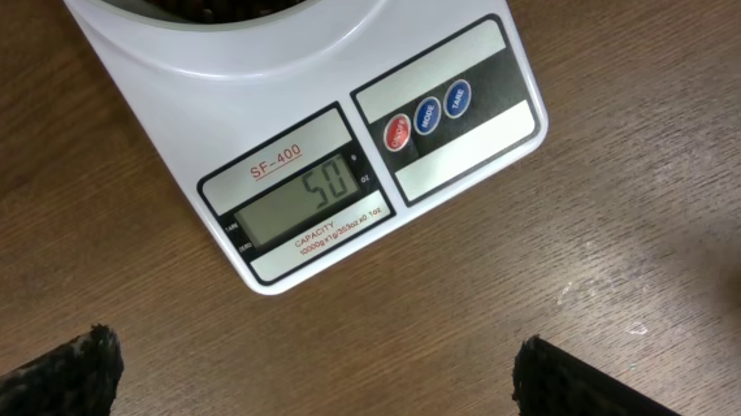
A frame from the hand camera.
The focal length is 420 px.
Input: Is the gripper lined up with the scale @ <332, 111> to within 20 millimeters? Answer yes or no.
Output: no
Input: How far off is the scale from whoever took this picture?
Output: The scale sits about 172 millimeters away.
Input: In gripper-forward terms, how far away is the display @ <323, 186> from the tips?
Output: Roughly 96 millimeters ahead of the tips.
